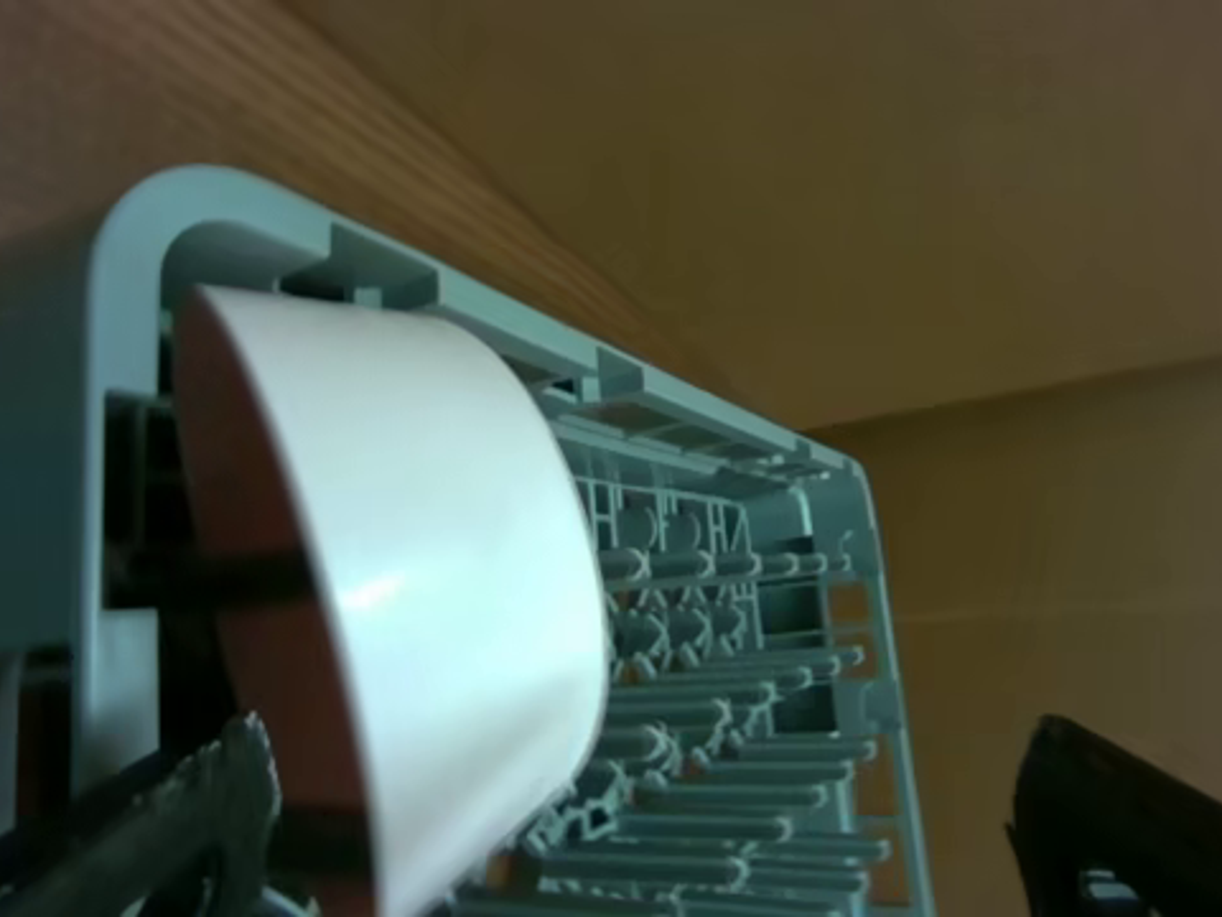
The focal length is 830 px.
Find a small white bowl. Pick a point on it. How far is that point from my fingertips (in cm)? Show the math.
Where the fingertips would meet: pixel (640, 758), depth: about 9.5 cm
Small white bowl: pixel (375, 459), depth: about 10.8 cm
Ahead = object depth - fingertip depth = 10.8 - 9.5 = 1.3 cm
Right of the fingertips: about -3.5 cm
Down from the fingertips: about -3.4 cm
Straight-line distance = sqrt(ahead^2 + right^2 + down^2) = sqrt(1.3^2 + (-3.5)^2 + (-3.4)^2) = 5.0 cm
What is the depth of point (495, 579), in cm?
11.7
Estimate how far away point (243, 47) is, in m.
0.255
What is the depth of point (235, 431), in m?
0.103
